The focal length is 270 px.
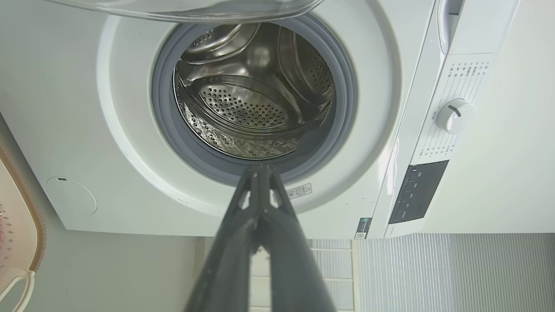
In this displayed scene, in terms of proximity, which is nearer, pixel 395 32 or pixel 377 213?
pixel 395 32

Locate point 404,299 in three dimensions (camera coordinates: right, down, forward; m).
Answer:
(0.739, 0.841, 1.592)

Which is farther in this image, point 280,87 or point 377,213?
point 280,87

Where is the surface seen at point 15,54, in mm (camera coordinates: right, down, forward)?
(-408, -159, 387)

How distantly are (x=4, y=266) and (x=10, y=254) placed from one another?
19mm

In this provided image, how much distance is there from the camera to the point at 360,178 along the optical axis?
52.4cm

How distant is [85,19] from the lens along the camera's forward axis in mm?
364

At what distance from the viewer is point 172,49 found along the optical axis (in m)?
0.408

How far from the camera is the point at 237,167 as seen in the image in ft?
1.819

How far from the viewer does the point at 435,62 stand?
1.355ft

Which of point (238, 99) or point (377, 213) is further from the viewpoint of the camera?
point (238, 99)

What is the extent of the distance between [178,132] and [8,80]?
0.286 m

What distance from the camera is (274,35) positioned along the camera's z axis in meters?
0.745

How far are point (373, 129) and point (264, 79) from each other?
0.429m

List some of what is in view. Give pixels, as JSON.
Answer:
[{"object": "white ribbed panel", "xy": [465, 286]}]

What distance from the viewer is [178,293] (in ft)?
4.564

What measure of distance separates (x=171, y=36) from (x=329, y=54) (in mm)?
239

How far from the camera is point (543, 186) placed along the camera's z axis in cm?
65.0
